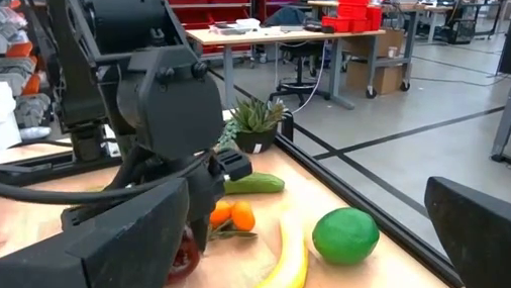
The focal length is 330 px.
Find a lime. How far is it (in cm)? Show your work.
Position in the image: (347, 235)
Edge pixels: (323, 258), (367, 214)
Apparent size = √((367 - 323)² + (258 - 214)²) = 62 px
Physical size ≈ 7.8 cm
Distance = focal length × physical size / apparent size = 330 × 7.8 / 62 = 41.5 cm
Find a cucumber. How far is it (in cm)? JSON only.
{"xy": [252, 185], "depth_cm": 54.6}
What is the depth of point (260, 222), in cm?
49.0
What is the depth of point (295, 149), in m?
0.670
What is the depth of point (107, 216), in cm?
7.6
